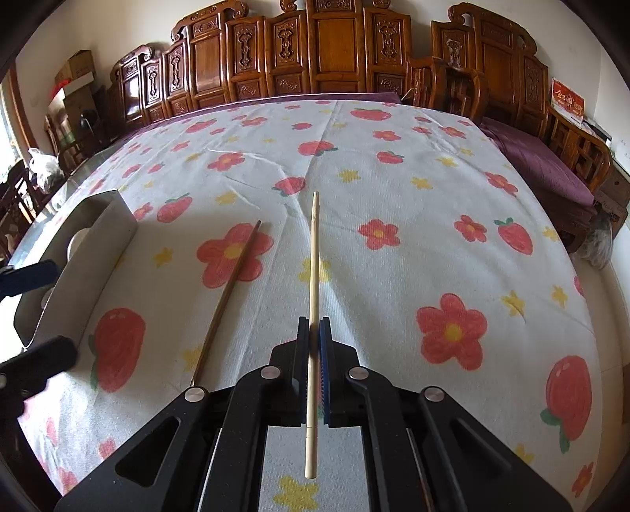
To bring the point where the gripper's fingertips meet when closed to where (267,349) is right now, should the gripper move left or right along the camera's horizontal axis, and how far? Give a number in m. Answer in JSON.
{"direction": "left", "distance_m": 0.030}

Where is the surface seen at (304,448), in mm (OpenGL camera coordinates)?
(-5, -100, -105)

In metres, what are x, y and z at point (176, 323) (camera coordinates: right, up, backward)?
(-0.102, -0.044, -0.158)

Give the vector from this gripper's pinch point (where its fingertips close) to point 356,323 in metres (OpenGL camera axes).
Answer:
(0.026, 0.000, -0.021)

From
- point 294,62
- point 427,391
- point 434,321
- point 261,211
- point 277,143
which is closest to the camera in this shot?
point 427,391

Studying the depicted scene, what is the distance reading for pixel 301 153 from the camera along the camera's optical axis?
0.294 meters

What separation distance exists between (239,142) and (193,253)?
23.8cm

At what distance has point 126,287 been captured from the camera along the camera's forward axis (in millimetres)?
182

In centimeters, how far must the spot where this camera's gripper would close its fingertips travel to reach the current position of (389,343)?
4.8

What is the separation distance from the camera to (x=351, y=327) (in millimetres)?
149

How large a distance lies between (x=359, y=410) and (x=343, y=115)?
18.12 inches

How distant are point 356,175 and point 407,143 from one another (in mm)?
127

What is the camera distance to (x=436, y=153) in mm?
284

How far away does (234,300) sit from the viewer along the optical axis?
167mm

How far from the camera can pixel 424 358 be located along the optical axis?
0.429 ft

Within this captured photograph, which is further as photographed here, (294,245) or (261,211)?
(261,211)

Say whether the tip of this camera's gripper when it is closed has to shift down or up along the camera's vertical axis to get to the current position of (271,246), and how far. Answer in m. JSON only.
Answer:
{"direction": "up", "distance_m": 0.052}

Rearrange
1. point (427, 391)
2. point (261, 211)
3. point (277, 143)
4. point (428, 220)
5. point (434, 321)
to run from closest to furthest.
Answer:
1. point (427, 391)
2. point (434, 321)
3. point (428, 220)
4. point (261, 211)
5. point (277, 143)

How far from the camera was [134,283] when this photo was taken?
184 mm

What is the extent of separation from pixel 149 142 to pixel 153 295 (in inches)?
21.34

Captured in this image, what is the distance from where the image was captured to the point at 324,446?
0.345 feet

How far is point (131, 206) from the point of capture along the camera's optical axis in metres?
0.271

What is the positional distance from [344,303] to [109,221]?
0.248 m

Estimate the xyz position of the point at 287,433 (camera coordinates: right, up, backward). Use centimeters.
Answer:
(-1.5, -9.3, -11.1)

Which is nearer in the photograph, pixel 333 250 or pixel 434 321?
pixel 434 321

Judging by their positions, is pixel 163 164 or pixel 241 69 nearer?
pixel 163 164

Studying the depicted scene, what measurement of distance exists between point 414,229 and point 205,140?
15.66 inches
